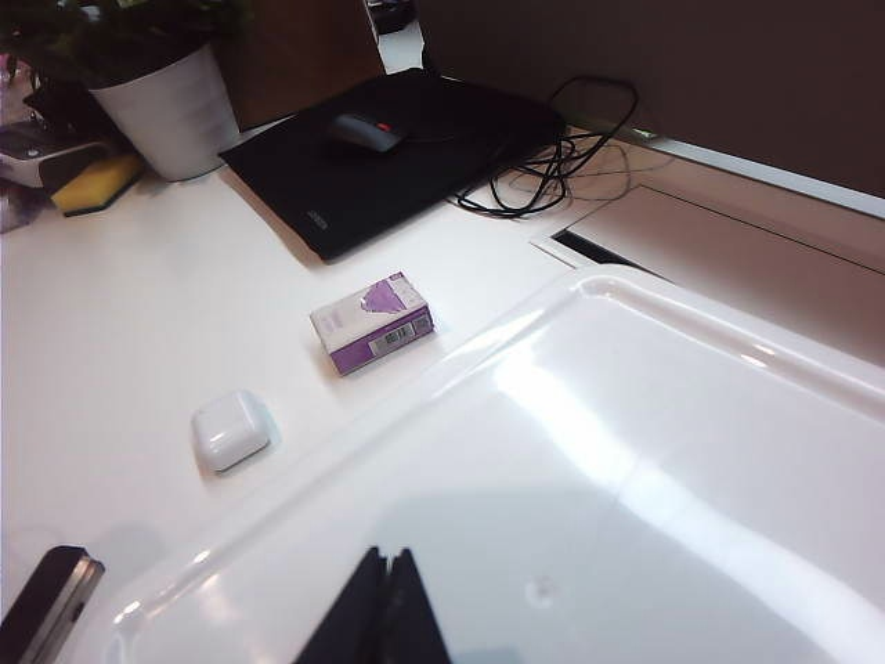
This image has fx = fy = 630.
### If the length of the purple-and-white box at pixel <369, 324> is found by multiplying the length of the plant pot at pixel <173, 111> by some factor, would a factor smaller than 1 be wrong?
no

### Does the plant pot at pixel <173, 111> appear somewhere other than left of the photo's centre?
no

